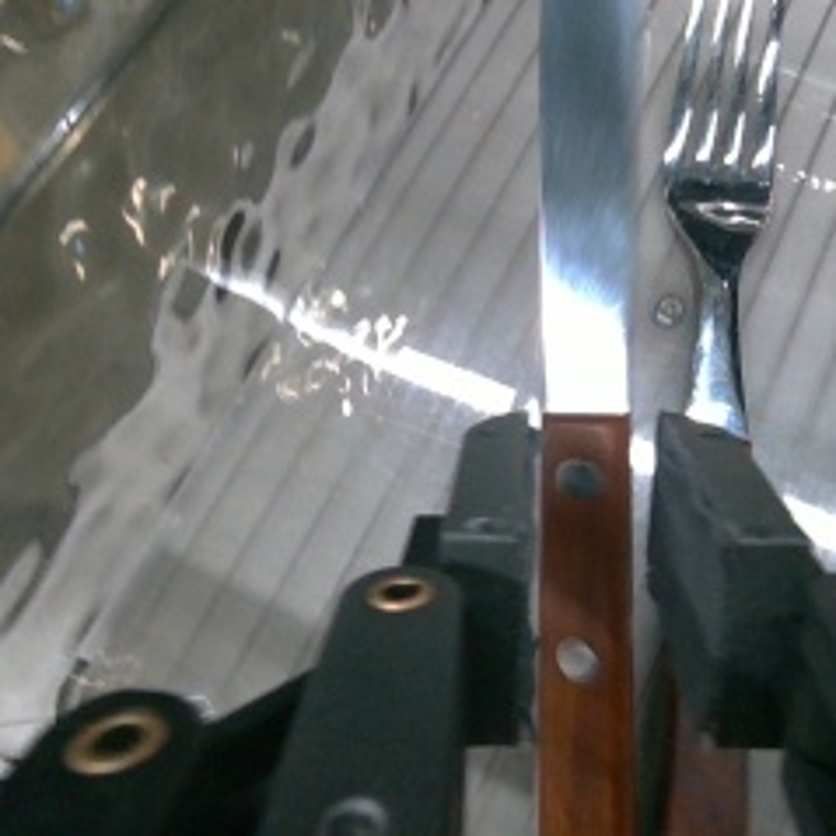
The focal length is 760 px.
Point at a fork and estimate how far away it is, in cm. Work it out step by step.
Pixel: (722, 127)
Endpoints: (669, 210), (764, 217)
Size in pixels = √((764 − 669)² + (217 − 210)²) = 95 px
Actual size ≈ 2.1 cm
Distance from the camera = focal length × actual size ÷ size in pixels = 760 × 2.1 ÷ 95 = 16.8 cm
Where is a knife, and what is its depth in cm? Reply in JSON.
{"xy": [596, 50], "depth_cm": 10.5}
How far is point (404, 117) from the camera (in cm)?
17.7
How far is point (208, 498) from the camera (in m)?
0.16
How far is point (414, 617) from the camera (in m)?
0.07
